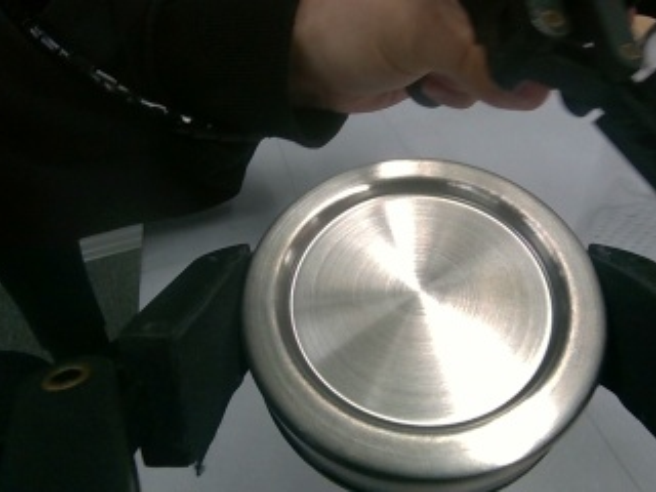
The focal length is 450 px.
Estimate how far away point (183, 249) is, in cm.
29.0
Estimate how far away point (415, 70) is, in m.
0.170
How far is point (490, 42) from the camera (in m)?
0.120
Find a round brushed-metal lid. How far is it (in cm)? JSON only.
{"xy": [423, 312], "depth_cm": 8.0}
